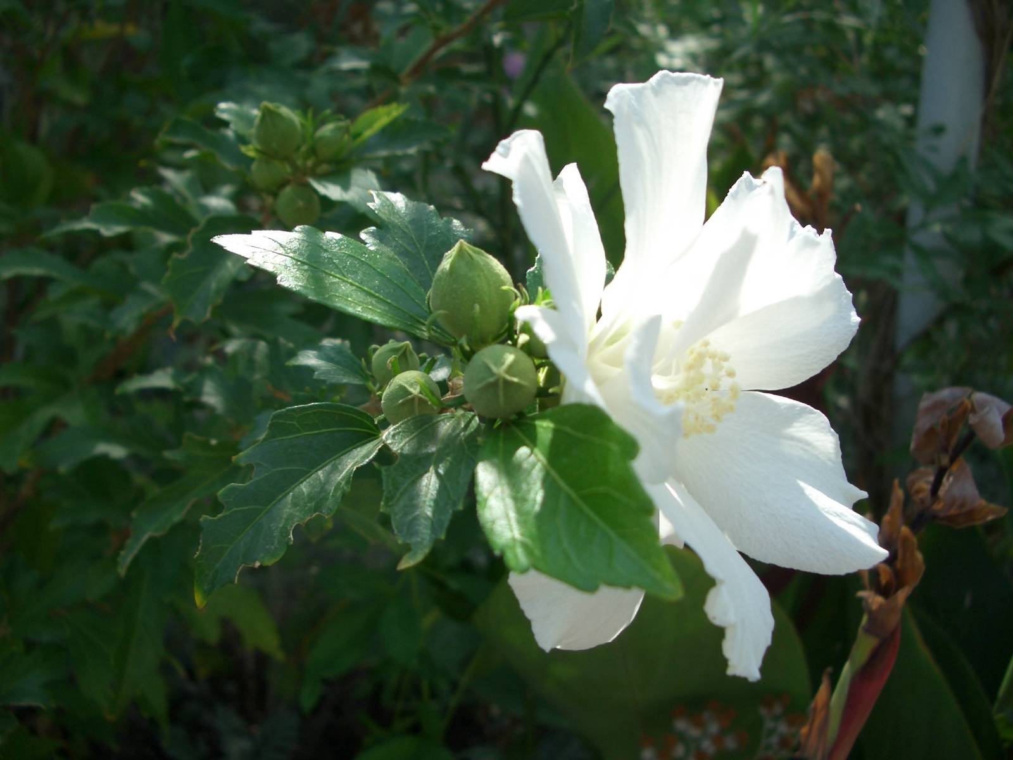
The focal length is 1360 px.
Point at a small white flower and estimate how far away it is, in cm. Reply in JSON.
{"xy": [696, 360], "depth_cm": 23.2}
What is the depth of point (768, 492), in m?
0.23
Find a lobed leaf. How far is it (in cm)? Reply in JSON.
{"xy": [570, 501], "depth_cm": 20.1}
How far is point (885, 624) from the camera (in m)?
0.27
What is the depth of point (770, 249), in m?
0.23
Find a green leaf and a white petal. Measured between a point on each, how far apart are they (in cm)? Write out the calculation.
Green leaf: pixel (339, 276), depth ≈ 23.6 cm
White petal: pixel (661, 168), depth ≈ 23.4 cm
Gap in the image plane ≈ 5.9 cm
Depth gap = 23.6 - 23.4 = 0.2 cm
Straight-line distance = √(gap in the image plane² + depth gap²) = √(5.9² + 0.2²) = 5.9 cm
